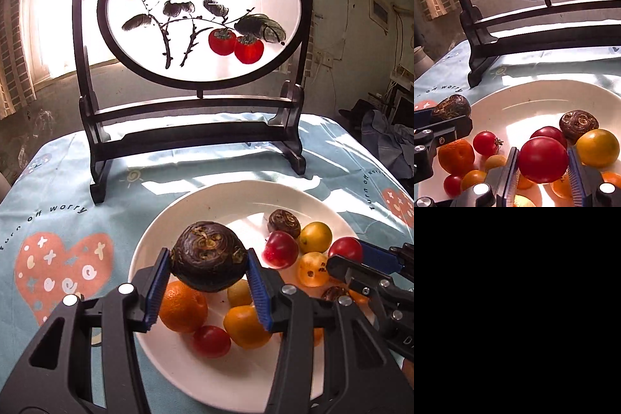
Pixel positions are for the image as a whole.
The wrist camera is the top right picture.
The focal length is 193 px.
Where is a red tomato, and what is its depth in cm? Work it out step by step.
Position in the image: (543, 159)
Opposite edges: (521, 148), (566, 171)
Span in pixels = √((566 - 521)² + (171 - 148)²) = 51 px
Physical span ≈ 3.0 cm
Depth = focal length · physical span / span in pixels = 193 · 3.0 / 51 = 11.4 cm
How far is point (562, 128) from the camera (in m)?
0.204
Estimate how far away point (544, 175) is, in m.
0.105
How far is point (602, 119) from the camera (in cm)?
21.9
